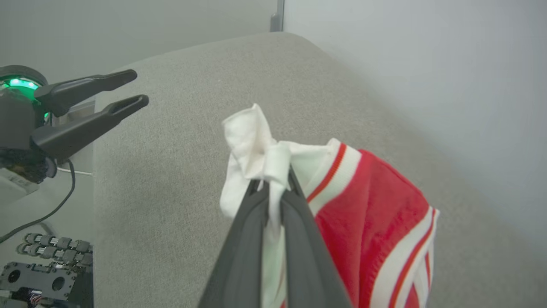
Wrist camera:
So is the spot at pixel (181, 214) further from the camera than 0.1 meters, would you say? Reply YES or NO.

YES

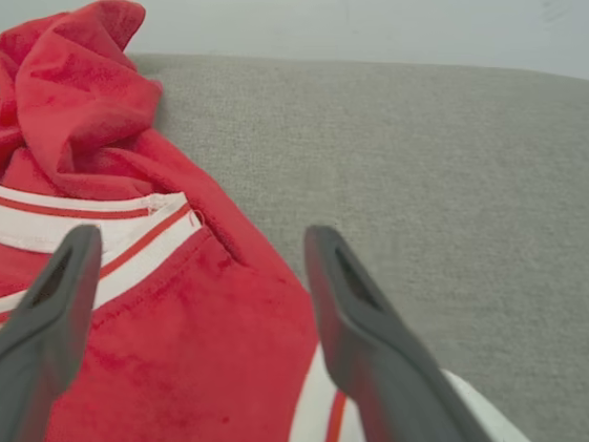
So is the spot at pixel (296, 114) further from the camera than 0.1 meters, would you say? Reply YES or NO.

YES

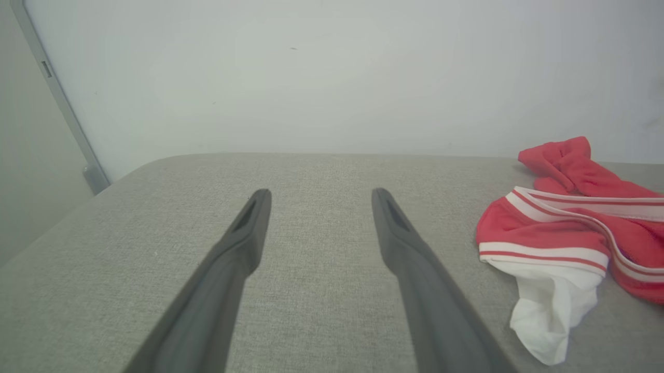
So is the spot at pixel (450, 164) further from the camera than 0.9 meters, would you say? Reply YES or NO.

NO

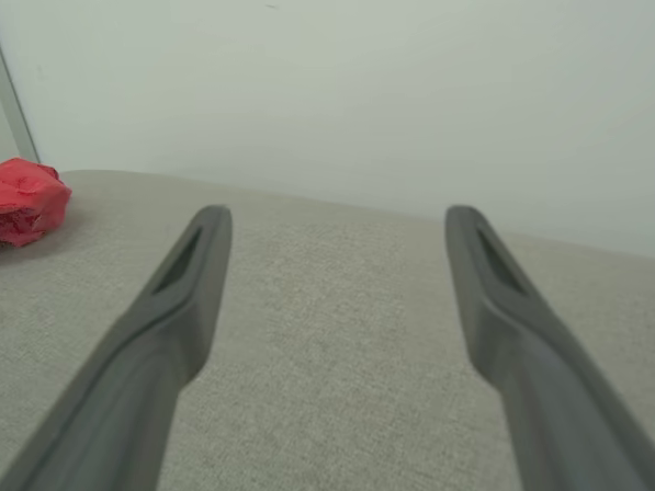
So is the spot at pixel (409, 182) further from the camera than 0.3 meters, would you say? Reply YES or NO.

YES

